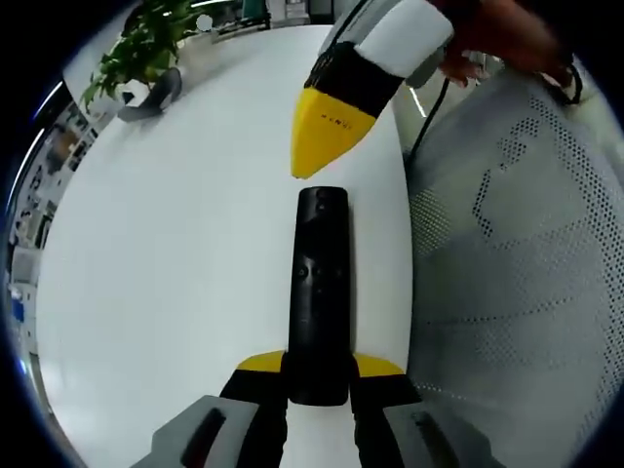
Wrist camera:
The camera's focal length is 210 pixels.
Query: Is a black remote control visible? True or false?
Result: True
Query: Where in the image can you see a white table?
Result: (175, 244)
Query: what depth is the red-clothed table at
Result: No red-clothed table in view, so I can't say.
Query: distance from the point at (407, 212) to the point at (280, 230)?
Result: I get 10.2 centimeters.
